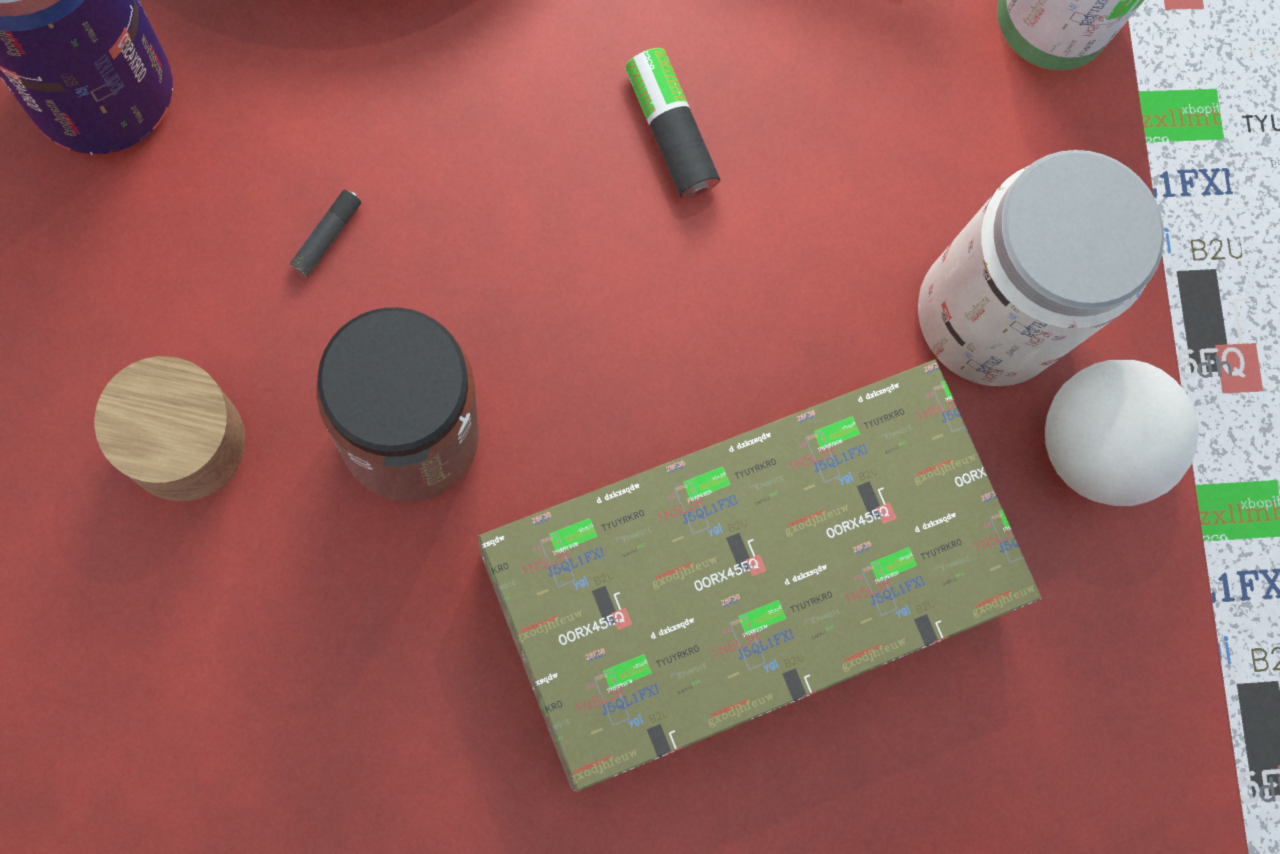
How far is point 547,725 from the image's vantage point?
69.4cm

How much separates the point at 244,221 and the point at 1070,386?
0.388 metres

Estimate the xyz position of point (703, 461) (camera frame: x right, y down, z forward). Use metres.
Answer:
(0.027, 0.015, 0.672)

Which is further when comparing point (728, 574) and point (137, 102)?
point (137, 102)

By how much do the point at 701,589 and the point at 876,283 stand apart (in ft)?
0.624

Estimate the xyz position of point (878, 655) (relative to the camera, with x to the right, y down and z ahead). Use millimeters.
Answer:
(100, 96, 662)

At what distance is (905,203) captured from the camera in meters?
0.769

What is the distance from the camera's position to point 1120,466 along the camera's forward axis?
0.690 meters

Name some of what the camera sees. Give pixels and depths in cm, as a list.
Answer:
- battery (672, 123): 74.6 cm
- cylinder (170, 428): 66.9 cm

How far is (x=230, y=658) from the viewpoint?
69.9 centimetres

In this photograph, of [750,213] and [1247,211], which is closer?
[750,213]

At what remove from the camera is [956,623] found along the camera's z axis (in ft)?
2.188

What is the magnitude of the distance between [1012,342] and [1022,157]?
14.1 centimetres

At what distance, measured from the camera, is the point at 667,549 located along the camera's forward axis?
66.3cm

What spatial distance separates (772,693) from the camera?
2.148 feet

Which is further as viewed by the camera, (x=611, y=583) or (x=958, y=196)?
(x=958, y=196)

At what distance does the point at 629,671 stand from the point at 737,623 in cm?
4.9

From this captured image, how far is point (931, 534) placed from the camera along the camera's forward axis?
674 mm
